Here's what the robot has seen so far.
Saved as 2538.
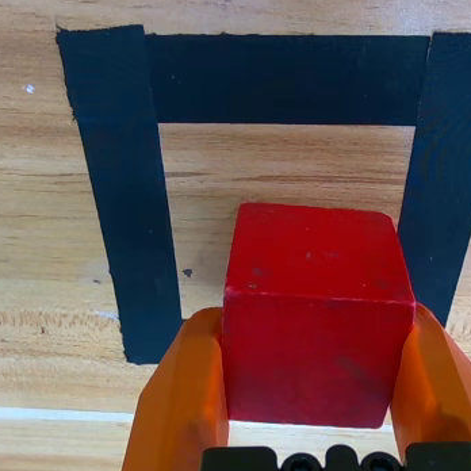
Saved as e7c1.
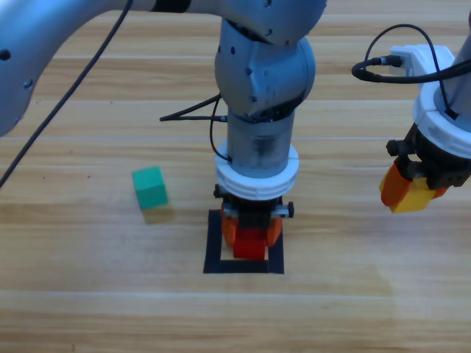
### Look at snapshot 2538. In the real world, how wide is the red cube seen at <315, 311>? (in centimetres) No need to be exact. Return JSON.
{"estimate_cm": 4}

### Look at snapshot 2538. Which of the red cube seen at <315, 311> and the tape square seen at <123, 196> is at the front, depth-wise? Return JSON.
{"estimate": "red cube"}

